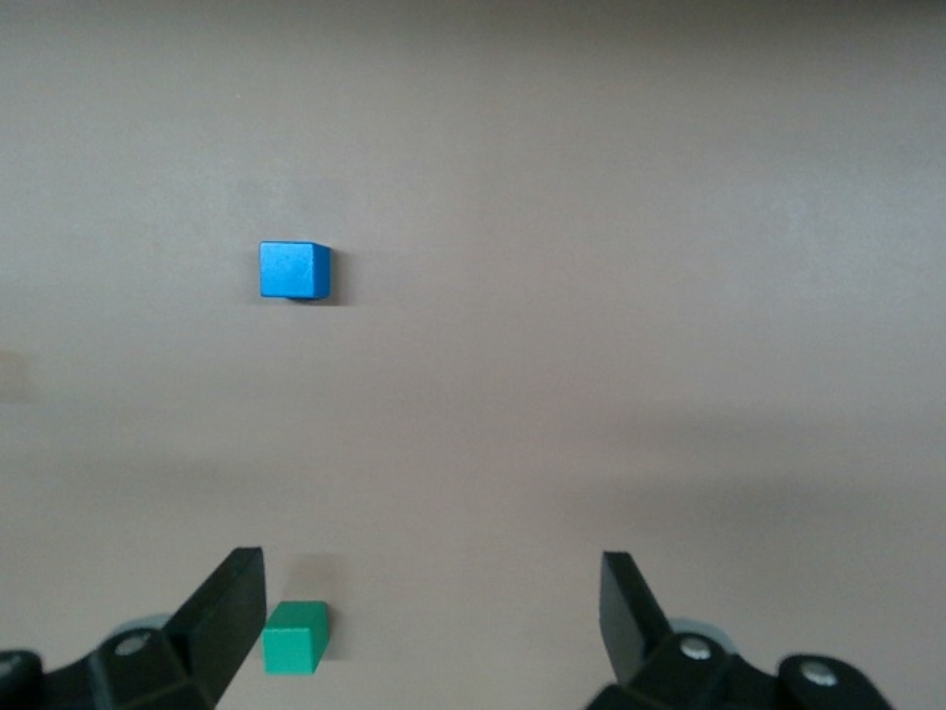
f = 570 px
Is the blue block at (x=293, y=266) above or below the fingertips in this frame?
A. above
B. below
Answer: A
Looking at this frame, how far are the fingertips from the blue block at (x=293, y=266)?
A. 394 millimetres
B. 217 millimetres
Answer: A
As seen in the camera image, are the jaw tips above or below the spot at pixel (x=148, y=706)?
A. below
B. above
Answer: B
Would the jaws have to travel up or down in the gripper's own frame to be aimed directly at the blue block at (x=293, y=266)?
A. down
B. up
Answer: B
